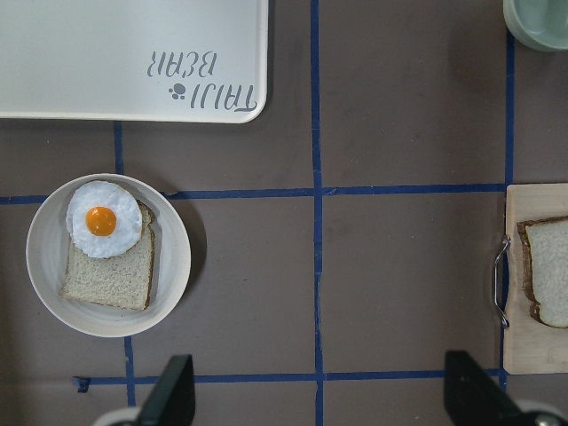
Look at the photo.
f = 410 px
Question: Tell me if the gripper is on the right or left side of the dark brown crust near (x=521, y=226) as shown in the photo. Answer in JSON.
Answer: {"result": "left"}

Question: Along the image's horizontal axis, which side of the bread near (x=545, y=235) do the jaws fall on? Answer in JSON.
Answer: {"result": "left"}

